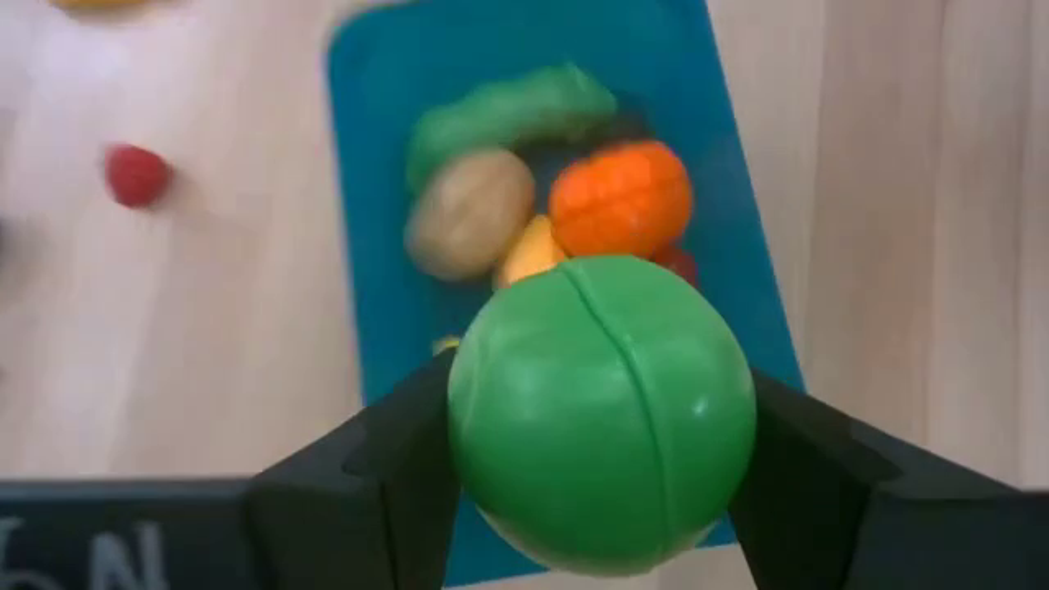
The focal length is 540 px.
In a depth map where nearer surfaces are rendered brighter, which of the green ball or the potato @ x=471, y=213 would appear brighter? Answer in JSON. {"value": "the green ball"}
If this photo were flipped upside down, would the ridged orange toy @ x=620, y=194 appear above the green ball? Answer in JSON. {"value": "no"}
If the camera were centred on the shallow rectangular teal-blue plastic tupperware and should pan to centre the green ball, which pan direction would be an error, right or left? Answer in JSON. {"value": "left"}
Of the ridged orange toy and the green ball, is the ridged orange toy the one that isn't nearer the camera? Answer in JSON. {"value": "yes"}
Would sliding the ridged orange toy rightward in the image start closing the horizontal gap to the shallow rectangular teal-blue plastic tupperware? Answer in JSON. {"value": "no"}
